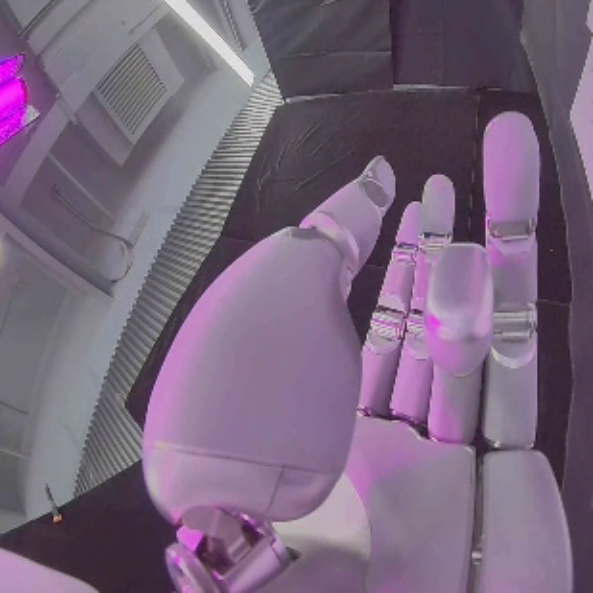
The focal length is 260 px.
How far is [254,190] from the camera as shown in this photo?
1.143 metres

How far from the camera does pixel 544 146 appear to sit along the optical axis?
2.042 ft

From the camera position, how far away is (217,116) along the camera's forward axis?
5.711 ft

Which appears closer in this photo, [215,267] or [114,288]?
[215,267]

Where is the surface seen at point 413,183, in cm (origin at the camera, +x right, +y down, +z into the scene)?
(39.8, -31.1, 79.7)

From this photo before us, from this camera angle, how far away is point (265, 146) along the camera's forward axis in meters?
1.229

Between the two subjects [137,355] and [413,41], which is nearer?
[413,41]

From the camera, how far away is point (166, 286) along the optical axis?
4.144ft

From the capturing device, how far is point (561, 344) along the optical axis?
484mm

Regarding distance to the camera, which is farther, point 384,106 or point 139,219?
point 139,219

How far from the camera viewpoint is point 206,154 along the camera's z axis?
1.669 m

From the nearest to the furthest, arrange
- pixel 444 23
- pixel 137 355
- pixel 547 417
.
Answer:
pixel 547 417 → pixel 444 23 → pixel 137 355

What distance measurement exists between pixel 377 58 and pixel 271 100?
753 millimetres

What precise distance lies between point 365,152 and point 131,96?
156.1 centimetres

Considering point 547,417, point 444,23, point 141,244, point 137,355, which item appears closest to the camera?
point 547,417

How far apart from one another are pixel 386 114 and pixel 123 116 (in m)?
1.605

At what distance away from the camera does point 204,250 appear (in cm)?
120.6

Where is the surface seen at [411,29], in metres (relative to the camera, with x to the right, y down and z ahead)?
(0.449, -0.888, 0.778)

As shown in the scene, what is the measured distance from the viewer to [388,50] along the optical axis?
0.855 meters

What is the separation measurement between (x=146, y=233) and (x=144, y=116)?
658 mm

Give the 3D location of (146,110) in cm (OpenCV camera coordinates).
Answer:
(-106.3, -97.3, 146.7)

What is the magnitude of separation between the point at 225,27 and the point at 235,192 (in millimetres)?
1626

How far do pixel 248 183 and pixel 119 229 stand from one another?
926mm
